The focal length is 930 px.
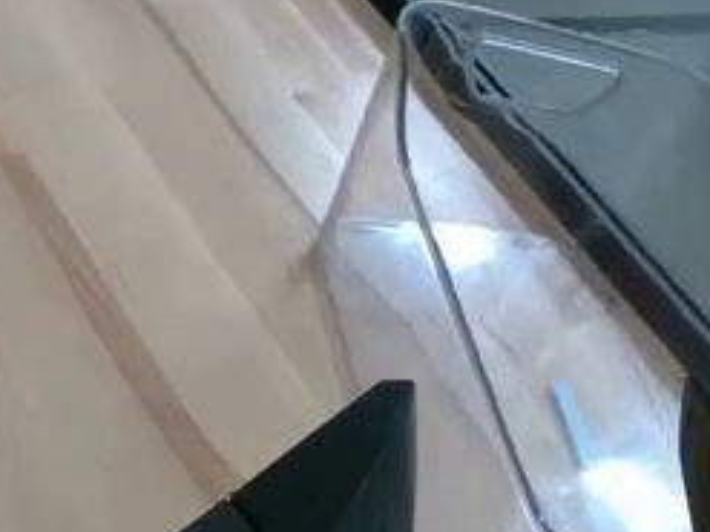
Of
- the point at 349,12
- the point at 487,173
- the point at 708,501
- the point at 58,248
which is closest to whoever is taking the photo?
the point at 708,501

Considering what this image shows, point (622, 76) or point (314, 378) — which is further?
point (622, 76)

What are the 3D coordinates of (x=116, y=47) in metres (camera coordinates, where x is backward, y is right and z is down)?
(-0.420, -0.100, -0.094)

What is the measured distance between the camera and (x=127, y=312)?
33.2 cm

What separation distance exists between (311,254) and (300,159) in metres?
0.06

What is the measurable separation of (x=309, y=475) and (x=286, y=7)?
0.44 meters

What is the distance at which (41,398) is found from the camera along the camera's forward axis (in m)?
0.30

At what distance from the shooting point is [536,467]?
355mm

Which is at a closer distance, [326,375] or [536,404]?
[326,375]

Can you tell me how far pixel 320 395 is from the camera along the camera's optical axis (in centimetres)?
34.0

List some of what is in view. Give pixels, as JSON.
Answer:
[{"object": "clear bin", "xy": [515, 450]}]

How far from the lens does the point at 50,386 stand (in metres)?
0.30

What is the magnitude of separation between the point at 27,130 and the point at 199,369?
117 mm

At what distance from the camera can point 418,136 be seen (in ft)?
1.53

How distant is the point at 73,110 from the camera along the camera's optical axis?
0.39 meters

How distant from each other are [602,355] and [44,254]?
0.23m

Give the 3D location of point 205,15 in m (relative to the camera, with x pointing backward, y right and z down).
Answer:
(-0.460, -0.069, -0.119)

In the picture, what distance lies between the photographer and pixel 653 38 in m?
2.86
